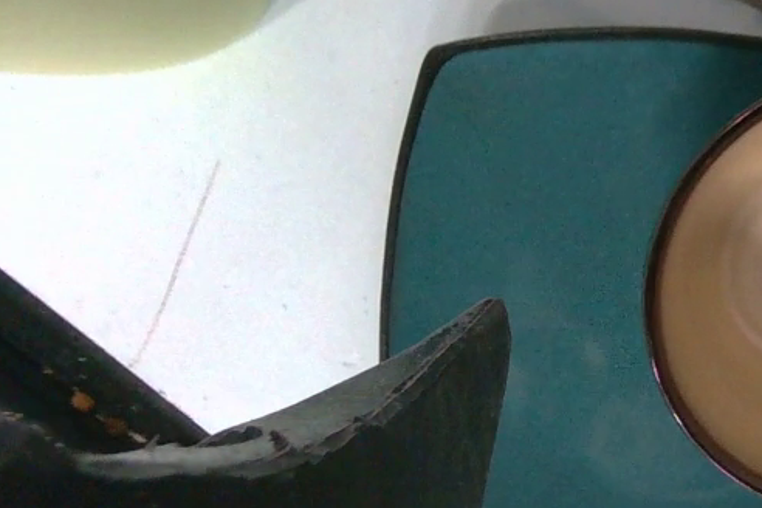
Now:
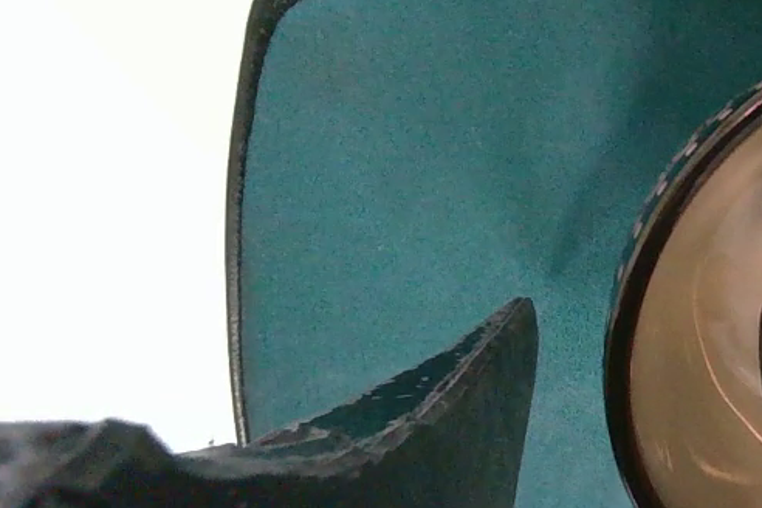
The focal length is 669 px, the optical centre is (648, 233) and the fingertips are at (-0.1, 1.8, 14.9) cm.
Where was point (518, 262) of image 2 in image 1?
[584, 244]
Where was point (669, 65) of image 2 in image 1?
[701, 106]
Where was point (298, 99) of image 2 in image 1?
[446, 124]
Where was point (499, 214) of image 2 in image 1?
[574, 208]
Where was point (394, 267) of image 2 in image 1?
[497, 245]
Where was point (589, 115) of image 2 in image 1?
[643, 140]
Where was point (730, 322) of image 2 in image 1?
[742, 295]
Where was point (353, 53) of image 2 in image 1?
[485, 93]
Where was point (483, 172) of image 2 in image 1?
[565, 178]
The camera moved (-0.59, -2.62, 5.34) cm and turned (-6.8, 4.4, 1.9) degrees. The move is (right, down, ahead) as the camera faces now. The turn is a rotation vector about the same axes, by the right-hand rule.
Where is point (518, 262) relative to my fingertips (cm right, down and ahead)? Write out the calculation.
Same point in image 1: (584, 244)
Lens distortion: small
With the camera's turn undone = (584, 244) rotated by (6.8, -4.4, -1.9) degrees = (530, 167)
Parallax in y = 167 - 262 = -95 px
Pixels from centre = 167 - 233 = -66 px
Depth = (focal length * move down - pixels from centre * move ahead) / parallax = (669 * (-2.62) - (-66) * 5.34) / (-95) = (-1752.78 - (-352.44)) / (-95) = -1400.34 / (-95) = 14.7 cm
Right of the camera = (x - centre x) * depth / focal length = (518 - 648) * 14.7 / 669 = -2.9 cm
Down from the camera = (y - centre y) * depth / focal length = (262 - 233) * 14.7 / 669 = 0.6 cm
From the fingertips = (right, down, depth) - fingertips = (-2.9, 0.6, 14.7) - (-0.1, 1.8, 14.9) = (-2.8, -1.2, -0.2) cm
Between the fingers? maybe
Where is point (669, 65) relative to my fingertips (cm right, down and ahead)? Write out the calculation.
Same point in image 1: (701, 106)
Lens distortion: small
With the camera's turn undone = (701, 106) rotated by (6.8, -4.4, -1.9) degrees = (645, 21)
Parallax in y = 21 - 65 = -44 px
Pixels from centre = 21 - 233 = -212 px
Depth = (focal length * move down - pixels from centre * move ahead) / parallax = (669 * (-2.62) - (-212) * 5.34) / (-44) = (-1752.78 - (-1132.08)) / (-44) = -620.7 / (-44) = 14.1 cm
Right of the camera = (x - centre x) * depth / focal length = (669 - 648) * 14.1 / 669 = 0.4 cm
Down from the camera = (y - centre y) * depth / focal length = (65 - 233) * 14.1 / 669 = -3.5 cm
From the fingertips = (right, down, depth) - fingertips = (0.4, -3.5, 14.1) - (-0.1, 1.8, 14.9) = (0.5, -5.3, -0.8) cm
Between the fingers? no
